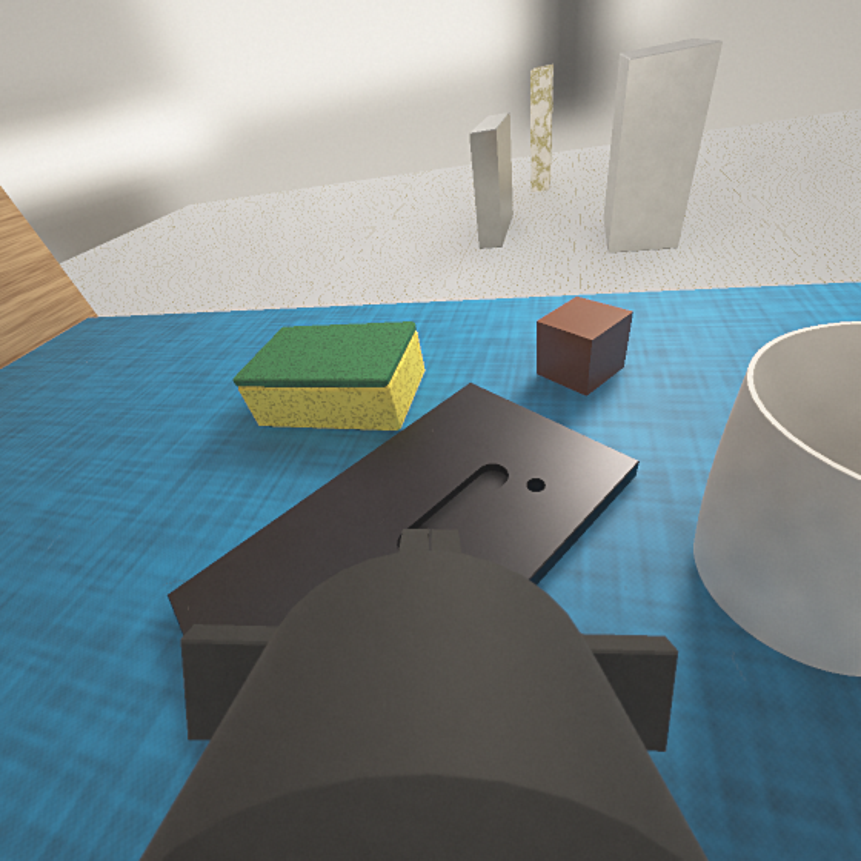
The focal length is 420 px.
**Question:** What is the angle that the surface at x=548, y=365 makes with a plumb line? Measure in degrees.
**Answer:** 0

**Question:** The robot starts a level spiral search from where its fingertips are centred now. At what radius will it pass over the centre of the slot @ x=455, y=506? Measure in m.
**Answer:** 0.03

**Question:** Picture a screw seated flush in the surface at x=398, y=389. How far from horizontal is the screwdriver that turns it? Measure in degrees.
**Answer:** 0

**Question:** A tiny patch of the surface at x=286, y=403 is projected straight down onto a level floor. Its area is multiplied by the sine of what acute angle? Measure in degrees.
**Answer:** 0

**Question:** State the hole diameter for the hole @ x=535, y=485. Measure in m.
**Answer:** 0.01

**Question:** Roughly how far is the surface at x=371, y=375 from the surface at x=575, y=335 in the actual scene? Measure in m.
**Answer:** 0.12

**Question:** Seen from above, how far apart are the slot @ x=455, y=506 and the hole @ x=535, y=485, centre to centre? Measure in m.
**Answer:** 0.04

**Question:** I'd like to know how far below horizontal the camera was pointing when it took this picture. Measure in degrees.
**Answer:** 41

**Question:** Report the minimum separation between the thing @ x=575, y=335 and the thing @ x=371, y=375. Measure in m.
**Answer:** 0.08

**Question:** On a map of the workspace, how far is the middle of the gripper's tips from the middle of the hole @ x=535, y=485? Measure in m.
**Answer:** 0.06

